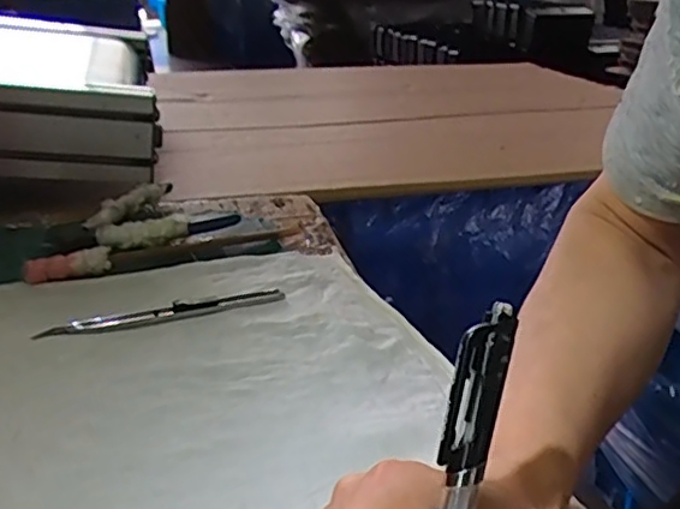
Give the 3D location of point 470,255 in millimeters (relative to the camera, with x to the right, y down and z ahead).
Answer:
(138, 1, 742)

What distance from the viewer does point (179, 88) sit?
1.178 metres

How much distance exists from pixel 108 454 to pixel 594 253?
0.253 meters

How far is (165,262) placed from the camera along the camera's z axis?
1.648 ft

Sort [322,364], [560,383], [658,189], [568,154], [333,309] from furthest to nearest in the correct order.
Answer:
[568,154]
[333,309]
[322,364]
[658,189]
[560,383]

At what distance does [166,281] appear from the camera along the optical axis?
0.481 m

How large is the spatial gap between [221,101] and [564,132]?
1.754ft

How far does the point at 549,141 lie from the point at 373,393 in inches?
28.75

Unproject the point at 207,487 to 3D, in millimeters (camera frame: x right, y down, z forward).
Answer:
(-59, 103, 309)

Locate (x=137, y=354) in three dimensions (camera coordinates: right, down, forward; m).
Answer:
(-0.115, 0.057, 0.398)

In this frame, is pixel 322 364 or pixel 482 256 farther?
pixel 482 256

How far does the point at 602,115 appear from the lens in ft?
3.434

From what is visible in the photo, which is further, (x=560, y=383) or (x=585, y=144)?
(x=585, y=144)

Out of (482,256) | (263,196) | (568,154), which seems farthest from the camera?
(568,154)

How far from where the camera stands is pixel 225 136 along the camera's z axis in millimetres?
931

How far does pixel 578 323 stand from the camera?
31.8 cm

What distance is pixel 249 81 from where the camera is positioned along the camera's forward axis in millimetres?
1253

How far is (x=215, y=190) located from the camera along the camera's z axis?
669 mm

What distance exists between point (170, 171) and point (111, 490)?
46.8 cm

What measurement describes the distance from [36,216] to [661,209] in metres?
0.484

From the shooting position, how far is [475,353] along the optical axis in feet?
0.702

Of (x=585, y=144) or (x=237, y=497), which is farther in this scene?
(x=585, y=144)

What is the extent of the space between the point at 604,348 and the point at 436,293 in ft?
1.402
